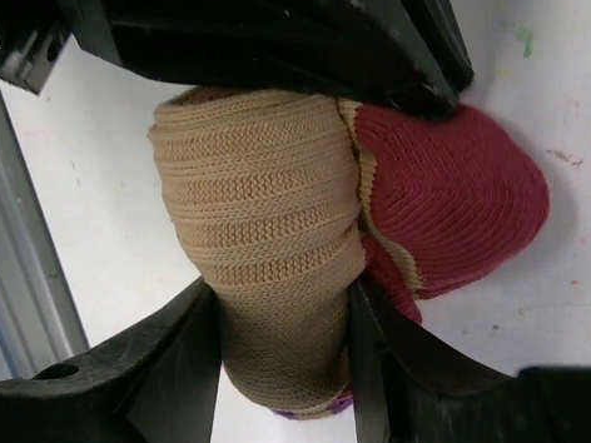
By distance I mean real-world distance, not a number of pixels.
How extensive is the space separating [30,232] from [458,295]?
209 mm

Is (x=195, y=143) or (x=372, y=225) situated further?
(x=372, y=225)

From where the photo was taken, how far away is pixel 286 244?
11.5cm

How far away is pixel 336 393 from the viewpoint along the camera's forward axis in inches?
5.08

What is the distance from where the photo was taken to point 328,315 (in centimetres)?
12.4

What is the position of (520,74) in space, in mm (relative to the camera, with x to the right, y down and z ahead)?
(56, -37, 121)

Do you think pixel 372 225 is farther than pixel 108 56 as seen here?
Yes

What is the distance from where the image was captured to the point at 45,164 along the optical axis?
0.224m

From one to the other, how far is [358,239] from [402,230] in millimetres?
13

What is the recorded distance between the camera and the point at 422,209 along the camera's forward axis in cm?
11.9

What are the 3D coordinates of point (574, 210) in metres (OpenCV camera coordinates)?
(0.073, -0.003, 0.127)

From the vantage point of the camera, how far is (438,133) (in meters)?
0.119

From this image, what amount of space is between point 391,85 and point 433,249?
0.140ft

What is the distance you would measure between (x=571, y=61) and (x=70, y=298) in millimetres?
243

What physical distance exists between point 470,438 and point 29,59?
0.102 meters

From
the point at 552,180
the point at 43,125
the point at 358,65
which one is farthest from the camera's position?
the point at 43,125

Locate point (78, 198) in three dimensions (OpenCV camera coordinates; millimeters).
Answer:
(-98, -10, 222)

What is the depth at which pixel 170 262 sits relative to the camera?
0.683 ft

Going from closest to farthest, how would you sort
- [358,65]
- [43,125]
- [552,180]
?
[358,65] < [552,180] < [43,125]

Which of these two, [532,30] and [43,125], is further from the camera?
[43,125]

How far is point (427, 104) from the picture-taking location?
11.3 centimetres

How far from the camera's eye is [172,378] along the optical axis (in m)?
0.086

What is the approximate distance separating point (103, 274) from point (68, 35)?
0.150m
